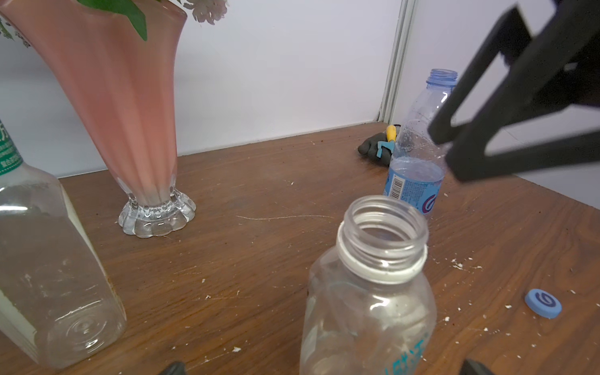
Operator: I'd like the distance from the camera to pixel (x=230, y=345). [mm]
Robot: Approximately 230 mm.
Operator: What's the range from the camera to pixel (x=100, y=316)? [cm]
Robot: It's 22.5 cm away.
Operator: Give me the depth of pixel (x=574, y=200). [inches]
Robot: That's 19.7 in.
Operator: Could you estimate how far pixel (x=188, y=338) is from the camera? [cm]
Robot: Looks like 23.6 cm.
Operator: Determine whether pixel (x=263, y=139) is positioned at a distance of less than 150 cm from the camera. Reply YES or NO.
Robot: YES
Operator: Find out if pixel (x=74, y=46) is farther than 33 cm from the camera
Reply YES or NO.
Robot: NO
